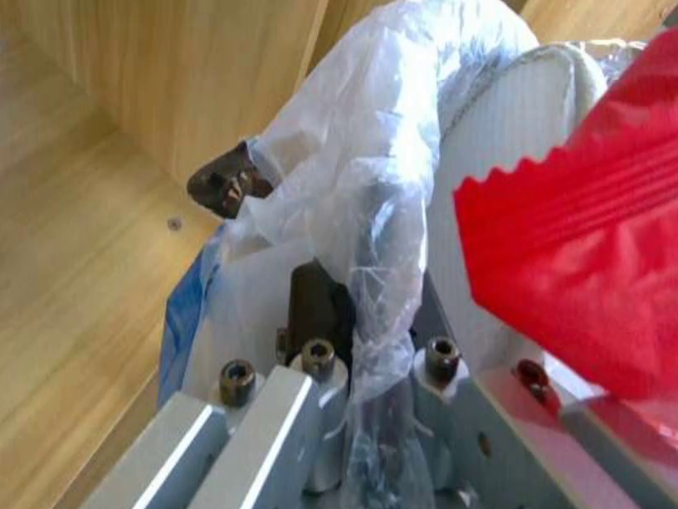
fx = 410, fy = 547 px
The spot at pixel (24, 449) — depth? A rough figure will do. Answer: 0.28 meters
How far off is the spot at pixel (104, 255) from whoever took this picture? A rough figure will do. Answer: 0.37 meters
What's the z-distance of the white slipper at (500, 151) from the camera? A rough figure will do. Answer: 0.16 meters
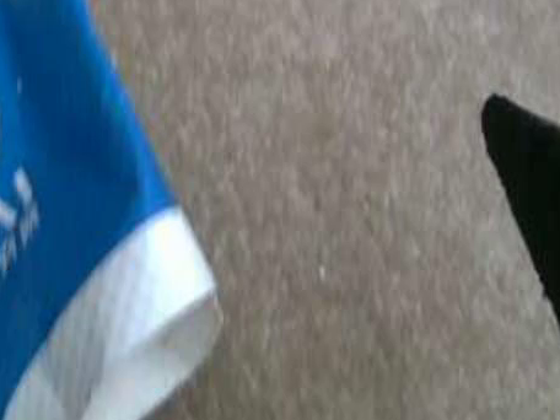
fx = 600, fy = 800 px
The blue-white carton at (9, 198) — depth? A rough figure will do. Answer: 0.13 meters
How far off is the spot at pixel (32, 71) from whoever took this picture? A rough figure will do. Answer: 0.14 meters
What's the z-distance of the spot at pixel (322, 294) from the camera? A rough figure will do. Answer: 0.21 meters
